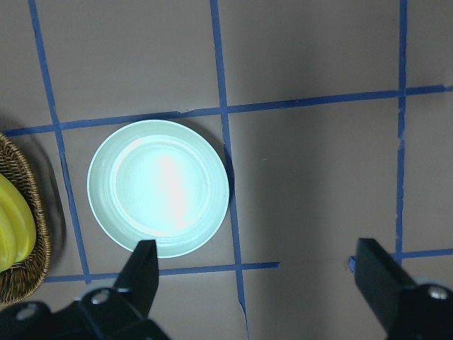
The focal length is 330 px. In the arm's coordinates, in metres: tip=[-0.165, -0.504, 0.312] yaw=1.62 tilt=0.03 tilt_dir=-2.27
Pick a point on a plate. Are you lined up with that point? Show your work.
Plate: at (158, 180)
Spot straight below the gripper: (249, 155)
Error right in the picture ~ -0.129 m
Error up in the picture ~ -0.035 m
Picture right, in the arm's axes = (cos(yaw), sin(yaw)) = (cos(1.62), sin(1.62)) = (-0.049, 0.999)
Picture up, in the arm's axes = (-sin(yaw), cos(yaw)) = (-0.999, -0.049)
Move = error right * picture right + error up * picture up = -0.129 * (-0.049, 0.999) + (-0.035) * (-0.999, -0.049) = (0.041, -0.127) m
Target = tip + move = (-0.165, -0.504) + (0.041, -0.127) = (-0.124, -0.631) m
Length of the move = sqrt(0.041**2 + (-0.127)**2) = 0.133 m
Lined up (within 0.02 m)? 0.133 >= 0.02, so no
